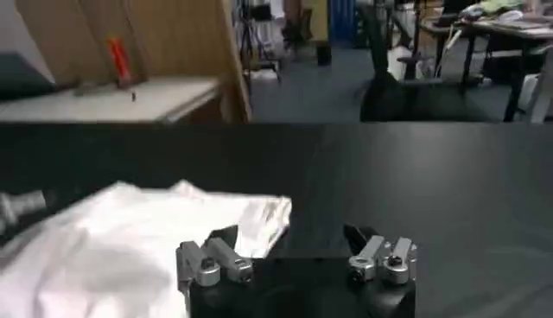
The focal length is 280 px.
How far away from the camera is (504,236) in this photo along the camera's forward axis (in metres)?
0.284

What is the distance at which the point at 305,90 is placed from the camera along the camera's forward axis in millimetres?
3921

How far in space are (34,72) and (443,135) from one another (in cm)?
167.7

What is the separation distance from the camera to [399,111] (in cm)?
147.5

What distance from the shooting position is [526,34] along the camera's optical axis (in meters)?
1.197

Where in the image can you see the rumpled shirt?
[130, 242]

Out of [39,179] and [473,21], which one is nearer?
[39,179]

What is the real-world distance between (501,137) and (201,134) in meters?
0.581

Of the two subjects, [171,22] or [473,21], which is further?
[473,21]

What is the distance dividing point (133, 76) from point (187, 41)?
41.5cm

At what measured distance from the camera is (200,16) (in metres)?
1.386

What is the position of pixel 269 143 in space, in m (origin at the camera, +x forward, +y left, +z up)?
(0.559, 0.019, 0.037)

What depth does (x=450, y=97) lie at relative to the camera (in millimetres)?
1588

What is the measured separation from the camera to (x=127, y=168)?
53.6 centimetres

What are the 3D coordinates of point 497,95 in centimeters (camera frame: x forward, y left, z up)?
(282.2, -221.9, 67.9)

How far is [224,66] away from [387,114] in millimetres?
910

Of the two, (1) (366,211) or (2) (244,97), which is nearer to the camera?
(1) (366,211)

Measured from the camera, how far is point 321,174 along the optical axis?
0.434 metres
